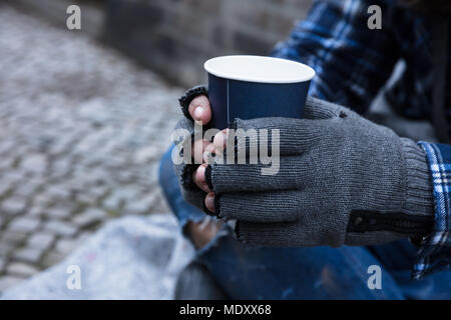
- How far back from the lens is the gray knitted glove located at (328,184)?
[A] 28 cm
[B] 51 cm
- [B]
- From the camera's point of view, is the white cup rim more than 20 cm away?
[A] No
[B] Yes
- [B]
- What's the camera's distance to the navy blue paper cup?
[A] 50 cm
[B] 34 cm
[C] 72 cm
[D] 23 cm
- [A]
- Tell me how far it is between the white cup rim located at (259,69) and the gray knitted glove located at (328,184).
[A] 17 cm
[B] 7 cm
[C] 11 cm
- [C]
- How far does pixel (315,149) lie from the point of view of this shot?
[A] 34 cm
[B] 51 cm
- [B]
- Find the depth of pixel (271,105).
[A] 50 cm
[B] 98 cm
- [A]
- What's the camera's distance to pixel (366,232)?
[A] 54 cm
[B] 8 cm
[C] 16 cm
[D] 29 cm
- [A]
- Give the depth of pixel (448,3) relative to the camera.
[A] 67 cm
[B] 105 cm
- [A]
